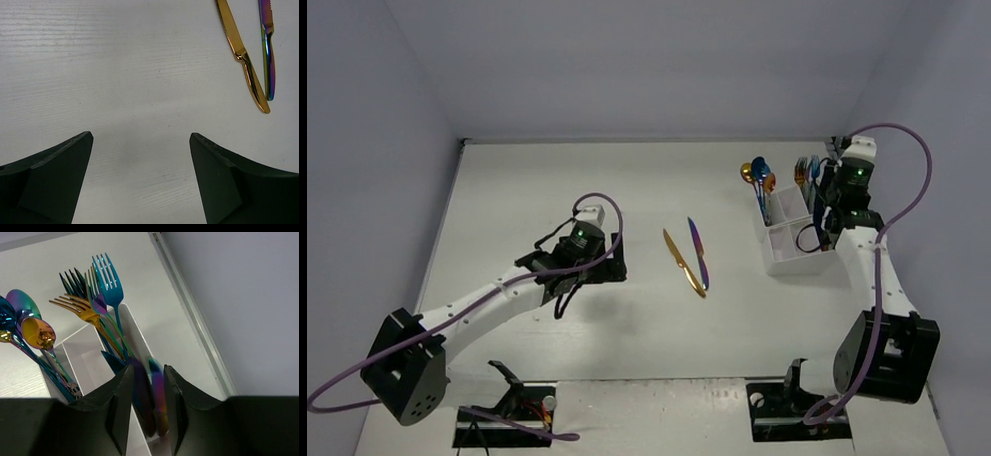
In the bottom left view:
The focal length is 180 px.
### Need depth of the white caddy seen at <81, 341> from the camera. I need it in inches. No need to be exact. Tell me briefly.
Looks like 11 inches.

### The white caddy seen at <81, 341> sits on which side of the fingers, left or right? Tell me briefly.
Left, that's it.

